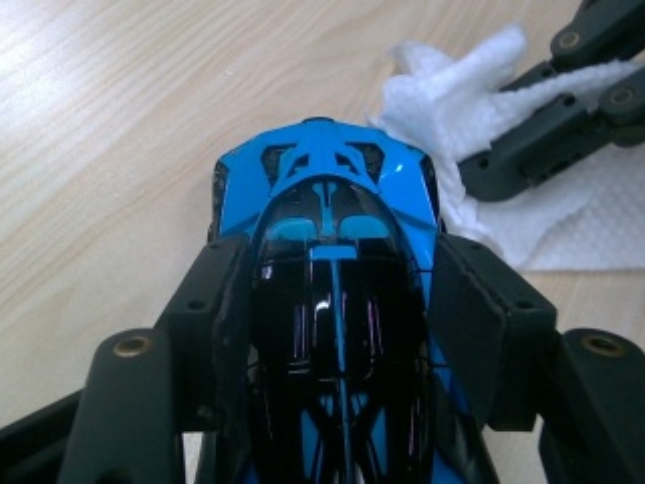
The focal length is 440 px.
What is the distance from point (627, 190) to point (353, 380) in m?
0.14

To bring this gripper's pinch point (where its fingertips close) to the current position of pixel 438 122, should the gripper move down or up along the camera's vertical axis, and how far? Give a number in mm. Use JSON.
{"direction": "up", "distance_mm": 45}

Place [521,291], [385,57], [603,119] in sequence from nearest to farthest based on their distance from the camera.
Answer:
1. [521,291]
2. [603,119]
3. [385,57]

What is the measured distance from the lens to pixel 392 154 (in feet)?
0.42

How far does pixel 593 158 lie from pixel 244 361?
147 millimetres

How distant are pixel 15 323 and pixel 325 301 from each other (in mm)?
103

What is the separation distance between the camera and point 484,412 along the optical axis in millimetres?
73

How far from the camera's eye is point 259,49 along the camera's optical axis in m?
0.19

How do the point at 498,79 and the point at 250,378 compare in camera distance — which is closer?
the point at 250,378

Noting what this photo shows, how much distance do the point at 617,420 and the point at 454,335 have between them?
32mm

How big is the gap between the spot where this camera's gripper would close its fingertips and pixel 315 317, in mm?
29

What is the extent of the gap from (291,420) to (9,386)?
9.2 centimetres

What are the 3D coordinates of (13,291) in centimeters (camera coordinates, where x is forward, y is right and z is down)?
(13.2, -9.8, 1.6)

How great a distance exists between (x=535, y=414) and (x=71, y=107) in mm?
185

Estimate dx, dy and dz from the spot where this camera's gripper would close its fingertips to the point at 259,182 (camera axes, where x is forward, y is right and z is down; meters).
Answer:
(0.004, -0.021, -0.024)

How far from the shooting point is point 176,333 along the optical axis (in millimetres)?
68

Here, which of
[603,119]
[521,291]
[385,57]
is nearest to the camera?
[521,291]

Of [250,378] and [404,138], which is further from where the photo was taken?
[404,138]

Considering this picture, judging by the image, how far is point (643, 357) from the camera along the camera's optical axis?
0.06 meters

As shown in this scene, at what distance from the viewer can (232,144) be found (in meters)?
0.17

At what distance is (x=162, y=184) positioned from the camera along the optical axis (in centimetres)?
15.4

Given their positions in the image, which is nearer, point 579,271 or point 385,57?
point 579,271

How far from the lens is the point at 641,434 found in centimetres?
5.1

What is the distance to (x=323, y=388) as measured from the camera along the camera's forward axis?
8.2cm

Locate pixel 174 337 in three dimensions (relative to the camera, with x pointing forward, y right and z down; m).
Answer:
(0.068, -0.024, 0.015)

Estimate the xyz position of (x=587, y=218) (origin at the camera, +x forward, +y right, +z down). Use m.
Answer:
(0.157, 0.093, -0.008)

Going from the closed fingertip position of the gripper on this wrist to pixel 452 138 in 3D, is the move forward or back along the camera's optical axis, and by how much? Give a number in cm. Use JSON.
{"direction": "forward", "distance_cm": 2.4}
